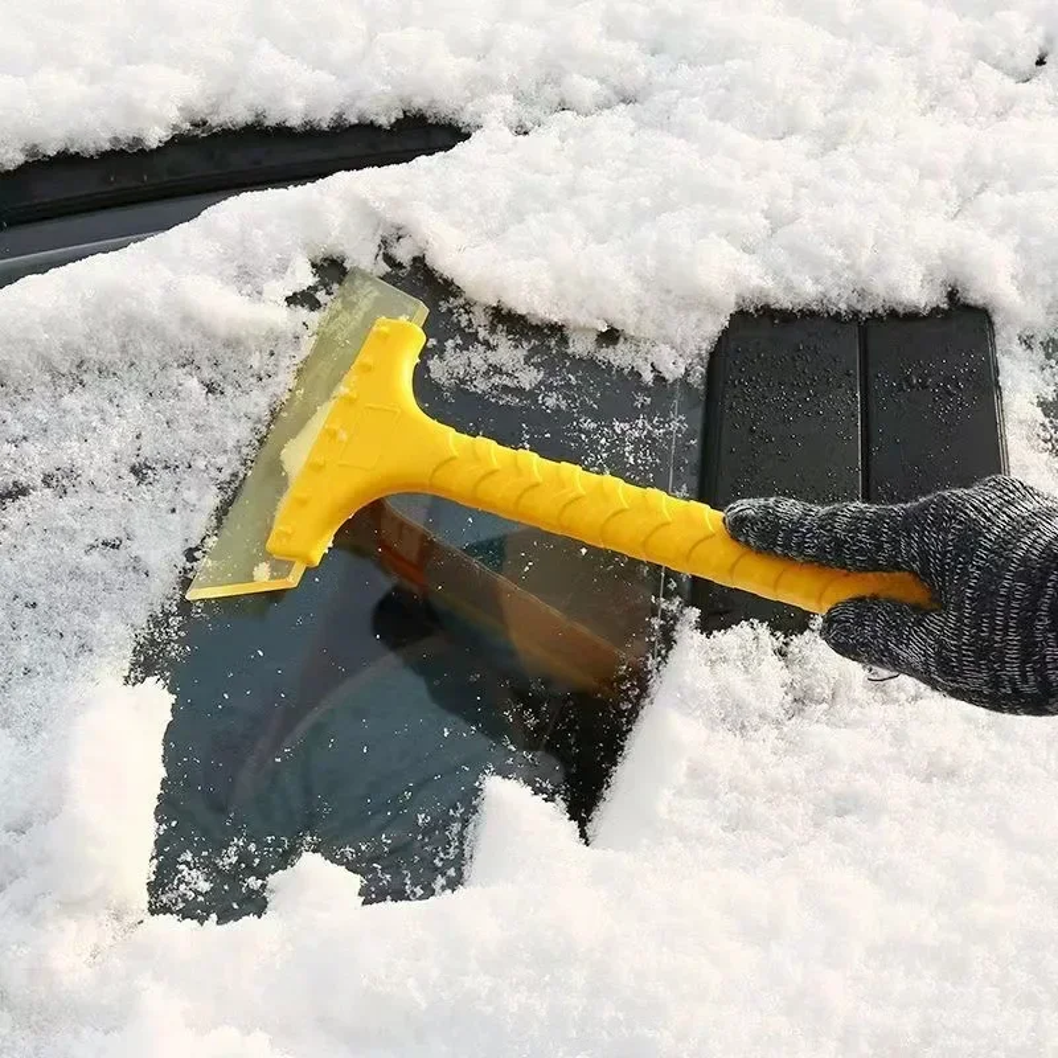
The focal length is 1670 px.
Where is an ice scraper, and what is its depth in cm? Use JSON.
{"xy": [415, 451], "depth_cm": 56.9}
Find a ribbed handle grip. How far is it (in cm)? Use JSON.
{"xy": [639, 525], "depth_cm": 54.4}
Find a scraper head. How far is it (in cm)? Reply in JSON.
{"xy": [292, 422], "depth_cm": 59.7}
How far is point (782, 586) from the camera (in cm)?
53.5
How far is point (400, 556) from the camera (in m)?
0.594
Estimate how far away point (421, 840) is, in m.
0.559
